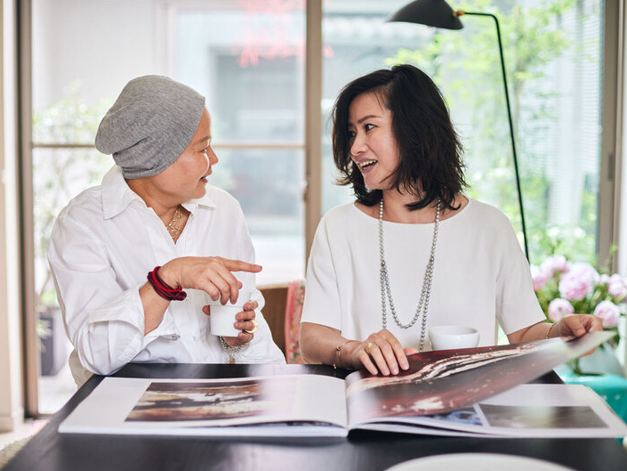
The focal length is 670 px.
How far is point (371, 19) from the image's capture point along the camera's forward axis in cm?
319

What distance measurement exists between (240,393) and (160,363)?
0.28 metres

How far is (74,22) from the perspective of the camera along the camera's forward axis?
10.7 ft

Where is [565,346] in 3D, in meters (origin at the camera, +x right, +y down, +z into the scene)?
(0.38, 0.17, 1.01)

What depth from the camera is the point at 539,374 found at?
2.85 ft

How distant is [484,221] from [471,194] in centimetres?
167

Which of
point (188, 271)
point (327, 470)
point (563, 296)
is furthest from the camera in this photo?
point (563, 296)

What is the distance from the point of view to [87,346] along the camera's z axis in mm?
1239

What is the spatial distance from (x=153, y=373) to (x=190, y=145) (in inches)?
23.1

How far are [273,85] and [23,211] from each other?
1367 millimetres

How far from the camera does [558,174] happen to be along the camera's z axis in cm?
326

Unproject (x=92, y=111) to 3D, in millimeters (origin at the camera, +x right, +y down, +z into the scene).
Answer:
(-1097, -612, 3299)

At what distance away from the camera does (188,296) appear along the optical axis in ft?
5.08

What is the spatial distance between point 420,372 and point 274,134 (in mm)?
2364

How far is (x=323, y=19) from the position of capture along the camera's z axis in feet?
10.5

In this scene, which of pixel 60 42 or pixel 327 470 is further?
pixel 60 42

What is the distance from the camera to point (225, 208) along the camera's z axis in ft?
5.61

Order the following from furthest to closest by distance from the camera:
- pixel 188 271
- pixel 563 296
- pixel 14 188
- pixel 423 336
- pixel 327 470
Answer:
pixel 14 188 → pixel 563 296 → pixel 423 336 → pixel 188 271 → pixel 327 470

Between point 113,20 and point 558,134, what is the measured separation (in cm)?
224

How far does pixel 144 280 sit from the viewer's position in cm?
155

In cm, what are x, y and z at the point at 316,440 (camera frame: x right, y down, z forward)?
(0, 26, 84)

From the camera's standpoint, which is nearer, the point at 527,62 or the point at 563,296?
the point at 563,296

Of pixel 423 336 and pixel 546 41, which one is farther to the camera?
pixel 546 41
